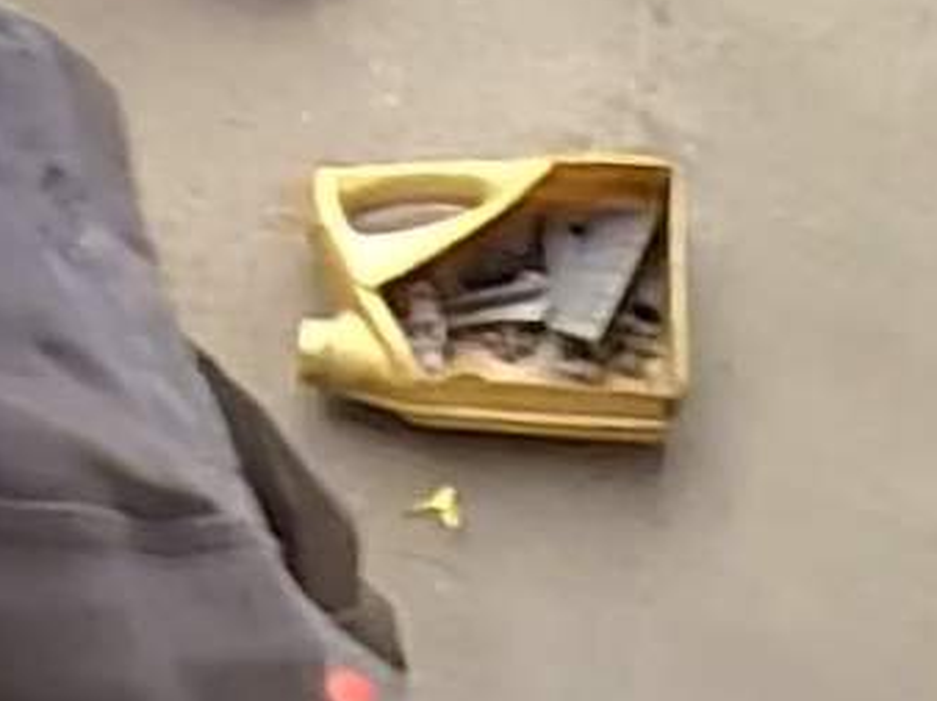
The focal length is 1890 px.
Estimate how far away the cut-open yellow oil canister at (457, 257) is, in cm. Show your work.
Endpoints: (295, 336), (691, 333)
Real size ≈ 30.6 cm
Size in the image = √((691 - 295)² + (336 - 333)²) = 396 px
Distance from the camera = focal length × real size / size in the image = 1890 × 30.6 / 396 = 146.0 cm
